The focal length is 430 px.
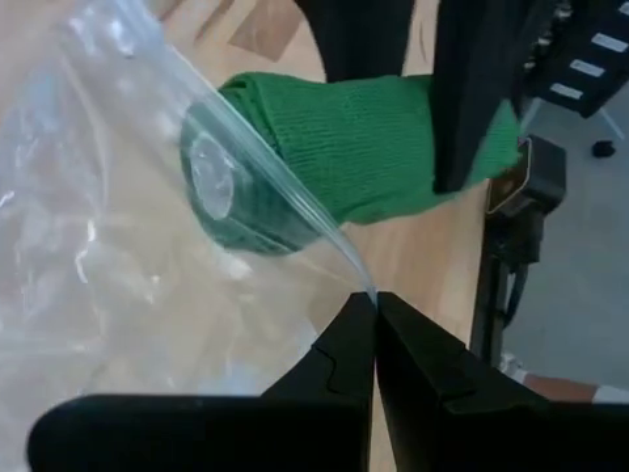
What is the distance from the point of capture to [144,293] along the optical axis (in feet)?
0.75

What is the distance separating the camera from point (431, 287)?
25.8cm

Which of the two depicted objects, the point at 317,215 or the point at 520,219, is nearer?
the point at 317,215

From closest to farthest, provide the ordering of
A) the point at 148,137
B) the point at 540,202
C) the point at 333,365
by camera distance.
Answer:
1. the point at 333,365
2. the point at 540,202
3. the point at 148,137

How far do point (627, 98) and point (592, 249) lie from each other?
0.82m

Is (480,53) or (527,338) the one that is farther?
(527,338)

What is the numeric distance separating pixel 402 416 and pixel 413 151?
0.233 ft

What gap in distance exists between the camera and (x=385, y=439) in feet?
0.69

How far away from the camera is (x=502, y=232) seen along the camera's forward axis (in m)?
0.27

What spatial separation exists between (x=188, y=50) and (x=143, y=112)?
0.07 metres

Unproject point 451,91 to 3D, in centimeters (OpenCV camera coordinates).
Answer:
(3.6, -3.8, 11.1)

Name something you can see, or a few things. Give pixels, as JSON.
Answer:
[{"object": "crinkly clear plastic wrapper", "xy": [70, 262]}]

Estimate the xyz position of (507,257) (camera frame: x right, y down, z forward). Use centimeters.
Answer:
(12.2, 1.4, 26.4)

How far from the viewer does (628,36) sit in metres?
0.54

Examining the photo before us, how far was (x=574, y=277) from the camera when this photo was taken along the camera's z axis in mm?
1178

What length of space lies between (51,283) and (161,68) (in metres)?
0.17

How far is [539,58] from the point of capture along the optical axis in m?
0.62

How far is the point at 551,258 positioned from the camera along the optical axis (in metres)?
1.20
